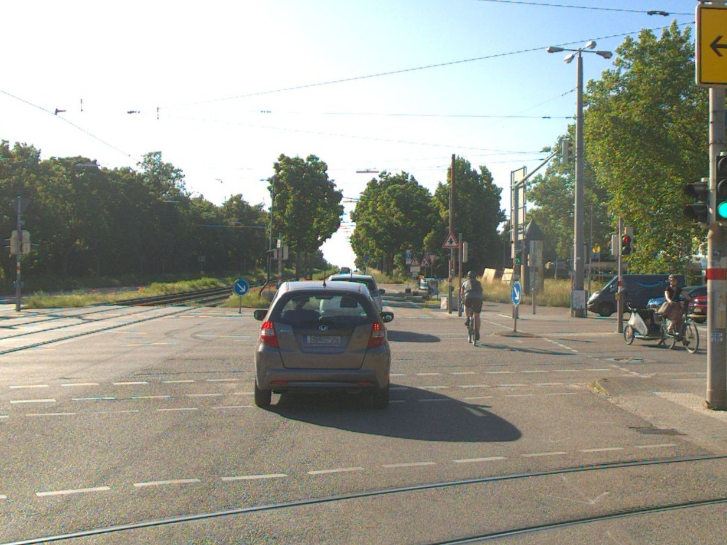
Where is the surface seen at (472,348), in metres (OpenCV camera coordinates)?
(2.56, 1.69, 22.13)

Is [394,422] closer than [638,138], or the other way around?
[394,422]

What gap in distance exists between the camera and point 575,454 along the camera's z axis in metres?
8.94

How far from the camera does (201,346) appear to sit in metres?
21.9

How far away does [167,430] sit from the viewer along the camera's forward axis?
33.3 ft

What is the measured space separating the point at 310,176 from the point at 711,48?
53381mm

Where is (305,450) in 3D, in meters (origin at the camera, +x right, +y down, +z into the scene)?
(-0.55, 1.62, 9.13)

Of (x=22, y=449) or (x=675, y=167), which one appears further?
(x=675, y=167)

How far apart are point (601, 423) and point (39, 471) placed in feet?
20.6

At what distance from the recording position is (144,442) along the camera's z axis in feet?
31.1

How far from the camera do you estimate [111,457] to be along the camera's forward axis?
8.68 m

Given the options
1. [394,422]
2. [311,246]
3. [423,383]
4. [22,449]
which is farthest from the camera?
[311,246]

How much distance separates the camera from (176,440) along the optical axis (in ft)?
31.2

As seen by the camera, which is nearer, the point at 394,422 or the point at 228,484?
the point at 228,484

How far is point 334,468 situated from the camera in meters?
8.29

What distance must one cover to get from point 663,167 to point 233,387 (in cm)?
4729

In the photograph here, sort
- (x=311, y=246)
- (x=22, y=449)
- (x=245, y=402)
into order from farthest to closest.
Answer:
(x=311, y=246), (x=245, y=402), (x=22, y=449)

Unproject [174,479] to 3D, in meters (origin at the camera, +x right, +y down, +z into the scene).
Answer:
(-1.51, 1.58, 7.72)

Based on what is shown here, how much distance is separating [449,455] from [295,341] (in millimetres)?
2778

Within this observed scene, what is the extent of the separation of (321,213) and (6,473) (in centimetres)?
5856

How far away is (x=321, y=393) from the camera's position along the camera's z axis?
1086cm

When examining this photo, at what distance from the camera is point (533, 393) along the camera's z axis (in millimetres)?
13798

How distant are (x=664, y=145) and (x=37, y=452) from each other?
172ft
